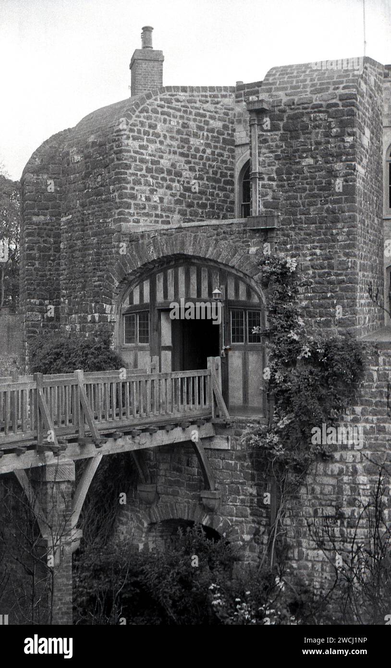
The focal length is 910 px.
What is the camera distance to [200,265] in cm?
1812

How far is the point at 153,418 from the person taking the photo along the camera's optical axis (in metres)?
15.9

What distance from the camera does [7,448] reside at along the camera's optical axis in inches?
501

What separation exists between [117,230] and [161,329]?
2279mm

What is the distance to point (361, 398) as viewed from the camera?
53.5 feet

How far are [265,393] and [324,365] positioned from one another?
1.32 metres

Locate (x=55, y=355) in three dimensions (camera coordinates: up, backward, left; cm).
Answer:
(-48, -1977, 304)

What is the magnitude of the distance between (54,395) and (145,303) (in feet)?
18.5

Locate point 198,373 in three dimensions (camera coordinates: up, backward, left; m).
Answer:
(-0.73, -16.92, -0.06)

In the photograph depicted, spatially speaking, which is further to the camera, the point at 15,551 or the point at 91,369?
the point at 91,369

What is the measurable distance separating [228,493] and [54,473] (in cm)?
503

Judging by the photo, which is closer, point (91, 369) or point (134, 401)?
point (134, 401)

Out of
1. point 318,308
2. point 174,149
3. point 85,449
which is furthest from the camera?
point 174,149

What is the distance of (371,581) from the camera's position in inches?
592

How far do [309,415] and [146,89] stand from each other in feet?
37.8

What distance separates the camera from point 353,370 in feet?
53.2

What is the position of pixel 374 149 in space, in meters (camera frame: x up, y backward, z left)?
(3.71, -18.23, -3.60)

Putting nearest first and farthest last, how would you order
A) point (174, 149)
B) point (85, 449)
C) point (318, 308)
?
1. point (85, 449)
2. point (318, 308)
3. point (174, 149)

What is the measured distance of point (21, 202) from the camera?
72.4ft

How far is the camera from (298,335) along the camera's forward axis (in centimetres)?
1678

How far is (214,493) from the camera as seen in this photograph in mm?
17328

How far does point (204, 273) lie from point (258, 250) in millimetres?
1416

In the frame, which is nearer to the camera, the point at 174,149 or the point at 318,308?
the point at 318,308
